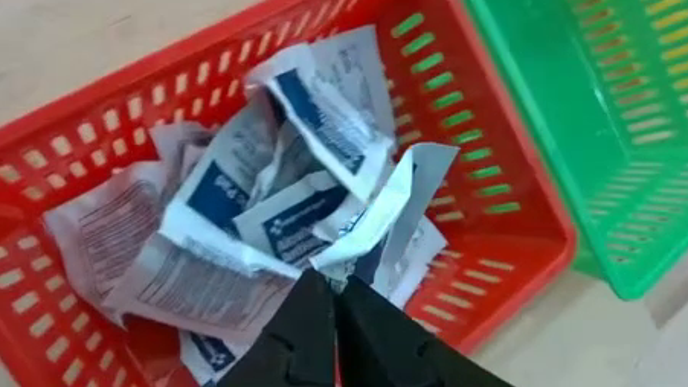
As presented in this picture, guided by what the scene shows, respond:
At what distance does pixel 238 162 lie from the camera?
0.474ft

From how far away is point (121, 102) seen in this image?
0.120 m

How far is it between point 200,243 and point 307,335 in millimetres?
64

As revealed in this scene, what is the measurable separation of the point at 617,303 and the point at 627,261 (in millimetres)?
79

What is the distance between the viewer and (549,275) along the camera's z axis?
162 millimetres

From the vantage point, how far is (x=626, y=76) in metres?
0.243

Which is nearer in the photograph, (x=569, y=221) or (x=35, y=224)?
(x=35, y=224)

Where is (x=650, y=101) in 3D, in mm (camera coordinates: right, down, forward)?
(139, -42, 241)

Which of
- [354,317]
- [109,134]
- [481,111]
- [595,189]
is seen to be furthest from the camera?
[595,189]

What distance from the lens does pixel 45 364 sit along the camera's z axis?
10.7cm

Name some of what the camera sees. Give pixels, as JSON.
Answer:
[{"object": "small white blue-printed paper packet", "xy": [389, 204]}]

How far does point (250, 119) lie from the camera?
149 millimetres

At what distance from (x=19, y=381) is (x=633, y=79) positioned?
0.265 meters

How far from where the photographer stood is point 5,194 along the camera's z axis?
119 mm

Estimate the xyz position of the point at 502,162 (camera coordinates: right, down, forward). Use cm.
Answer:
(5.1, -1.0, 16.9)

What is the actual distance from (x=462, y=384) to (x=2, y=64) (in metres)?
0.166

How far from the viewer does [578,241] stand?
177mm

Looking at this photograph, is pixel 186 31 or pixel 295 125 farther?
pixel 186 31
